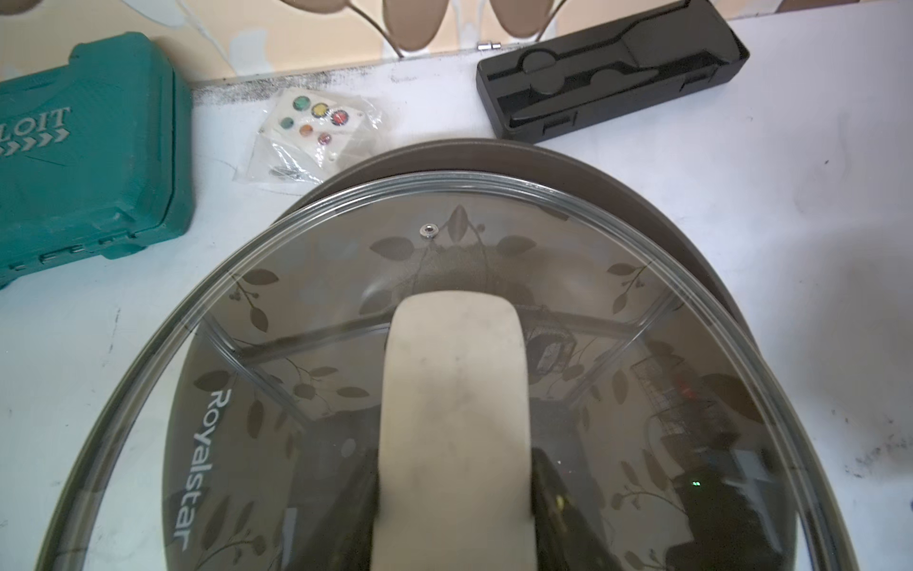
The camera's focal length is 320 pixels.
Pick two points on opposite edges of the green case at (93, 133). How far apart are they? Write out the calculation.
Actual span ≈ 19.3 cm
Endpoints: (92, 42), (96, 254)
Span in pixels = sqrt((96 - 92)^2 + (254 - 42)^2) = 212 px
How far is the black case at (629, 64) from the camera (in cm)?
31.5
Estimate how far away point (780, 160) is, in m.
0.30
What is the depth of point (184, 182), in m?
0.30
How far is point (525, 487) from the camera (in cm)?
7.8
